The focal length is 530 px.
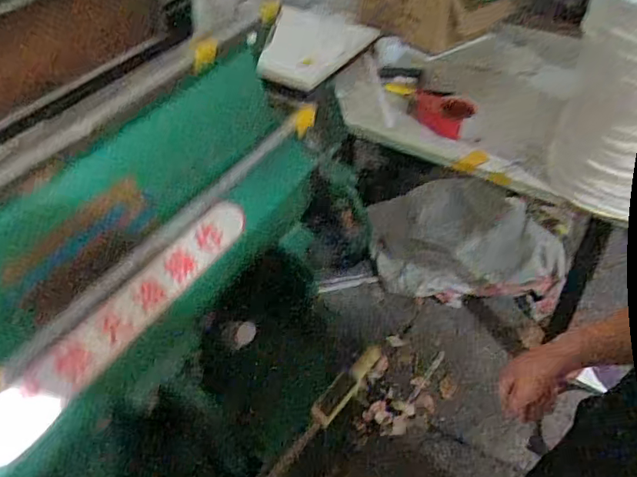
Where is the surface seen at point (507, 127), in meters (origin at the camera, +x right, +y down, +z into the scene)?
(0.492, -0.290, 1.380)

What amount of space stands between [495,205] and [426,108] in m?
0.689

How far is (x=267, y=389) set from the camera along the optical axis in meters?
1.405

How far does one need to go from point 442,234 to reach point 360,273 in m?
0.326

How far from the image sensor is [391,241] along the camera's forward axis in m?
1.906

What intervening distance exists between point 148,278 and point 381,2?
1.187 meters

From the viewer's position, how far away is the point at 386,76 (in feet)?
4.636

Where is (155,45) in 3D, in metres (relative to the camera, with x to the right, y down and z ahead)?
(-0.325, -0.384, 1.052)

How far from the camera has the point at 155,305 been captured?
2.553 ft

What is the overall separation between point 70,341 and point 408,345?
1.194 metres

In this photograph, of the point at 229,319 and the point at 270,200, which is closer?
the point at 270,200

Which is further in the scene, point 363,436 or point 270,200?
point 363,436

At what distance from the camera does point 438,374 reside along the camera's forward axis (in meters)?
1.661

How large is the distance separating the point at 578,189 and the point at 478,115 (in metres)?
0.390

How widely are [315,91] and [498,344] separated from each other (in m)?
0.986

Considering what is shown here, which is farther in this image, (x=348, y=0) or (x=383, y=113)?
(x=348, y=0)

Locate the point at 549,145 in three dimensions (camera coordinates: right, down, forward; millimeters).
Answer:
(479, -194, 1097)

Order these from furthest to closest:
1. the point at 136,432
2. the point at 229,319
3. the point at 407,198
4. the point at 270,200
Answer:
the point at 407,198
the point at 229,319
the point at 136,432
the point at 270,200

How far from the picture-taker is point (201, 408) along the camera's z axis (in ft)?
4.330

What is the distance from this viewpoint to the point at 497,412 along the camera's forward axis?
5.145 ft

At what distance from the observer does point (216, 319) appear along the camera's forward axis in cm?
129.1

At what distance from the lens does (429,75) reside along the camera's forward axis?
56.27 inches

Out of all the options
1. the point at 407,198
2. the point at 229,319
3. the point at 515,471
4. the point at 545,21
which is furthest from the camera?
the point at 407,198
